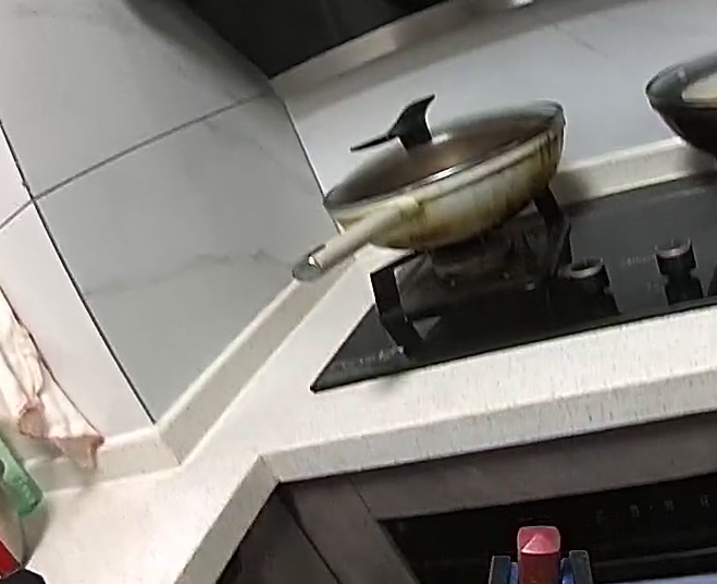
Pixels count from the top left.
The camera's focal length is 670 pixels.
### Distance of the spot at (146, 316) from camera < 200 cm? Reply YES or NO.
YES.

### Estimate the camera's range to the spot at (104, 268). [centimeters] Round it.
77

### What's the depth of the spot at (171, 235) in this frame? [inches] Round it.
35

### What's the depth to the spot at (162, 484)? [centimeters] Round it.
75

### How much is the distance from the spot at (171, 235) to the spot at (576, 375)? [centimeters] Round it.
56

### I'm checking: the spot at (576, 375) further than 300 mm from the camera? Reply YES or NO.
YES.

